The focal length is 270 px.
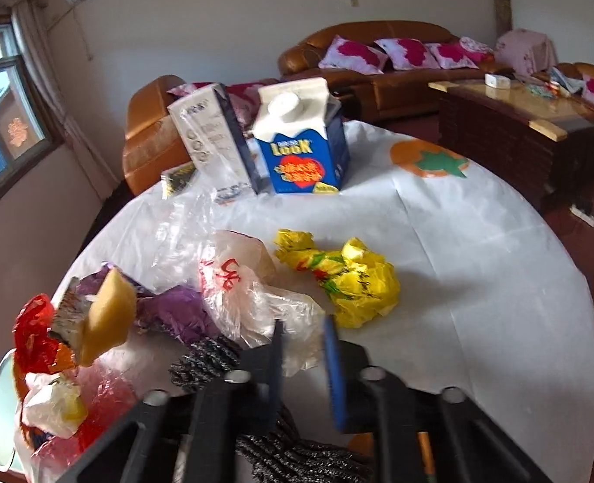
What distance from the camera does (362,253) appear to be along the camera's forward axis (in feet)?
0.425

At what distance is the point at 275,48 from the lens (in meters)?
2.057

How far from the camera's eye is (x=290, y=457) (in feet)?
0.288

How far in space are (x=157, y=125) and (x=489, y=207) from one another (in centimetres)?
129.3

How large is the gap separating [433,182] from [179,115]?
0.256 meters

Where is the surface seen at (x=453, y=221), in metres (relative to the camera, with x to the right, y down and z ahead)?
(0.125, -0.017, 0.188)

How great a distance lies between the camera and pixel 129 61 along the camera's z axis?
1.662m

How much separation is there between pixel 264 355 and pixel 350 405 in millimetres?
36

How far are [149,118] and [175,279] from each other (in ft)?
4.107

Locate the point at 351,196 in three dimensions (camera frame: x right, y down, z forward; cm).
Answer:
(5.1, -4.2, 24.8)

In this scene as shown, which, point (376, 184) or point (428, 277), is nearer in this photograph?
point (428, 277)

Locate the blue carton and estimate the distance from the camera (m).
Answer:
(304, 147), 0.239 m

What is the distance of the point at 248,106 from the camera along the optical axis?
4.408ft

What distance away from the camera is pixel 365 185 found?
253mm

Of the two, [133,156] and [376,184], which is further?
[133,156]

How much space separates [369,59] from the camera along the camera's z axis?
1.706 meters

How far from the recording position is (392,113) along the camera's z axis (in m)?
1.698

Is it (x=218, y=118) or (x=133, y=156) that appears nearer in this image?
(x=218, y=118)
